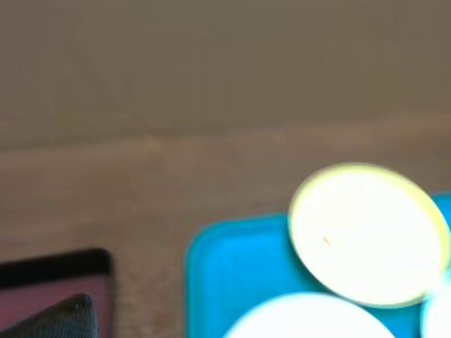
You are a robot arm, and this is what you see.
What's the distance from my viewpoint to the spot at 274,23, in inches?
21.3 inches or so.

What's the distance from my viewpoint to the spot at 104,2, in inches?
20.3 inches or so.

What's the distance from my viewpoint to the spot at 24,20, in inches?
20.7 inches or so.

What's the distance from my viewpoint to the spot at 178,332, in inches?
15.7 inches or so.

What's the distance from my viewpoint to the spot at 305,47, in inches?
22.3 inches or so.

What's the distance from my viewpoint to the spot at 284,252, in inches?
17.8 inches or so.

